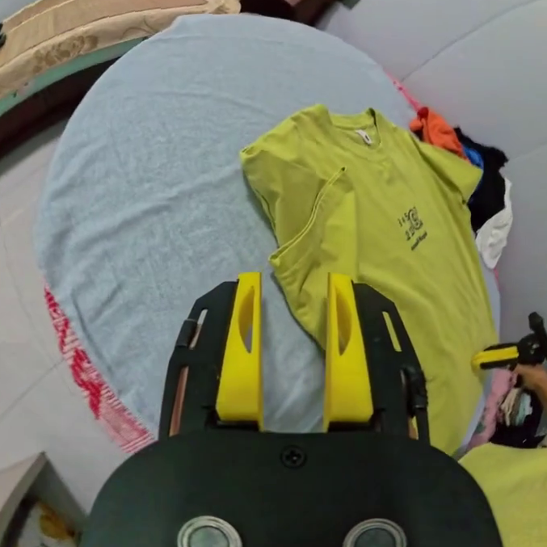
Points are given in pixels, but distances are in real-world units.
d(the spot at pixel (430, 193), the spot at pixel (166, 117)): 56cm.
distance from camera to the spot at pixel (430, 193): 45cm.
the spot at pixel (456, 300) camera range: 43cm.
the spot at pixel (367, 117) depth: 41cm.
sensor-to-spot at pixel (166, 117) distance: 23cm.
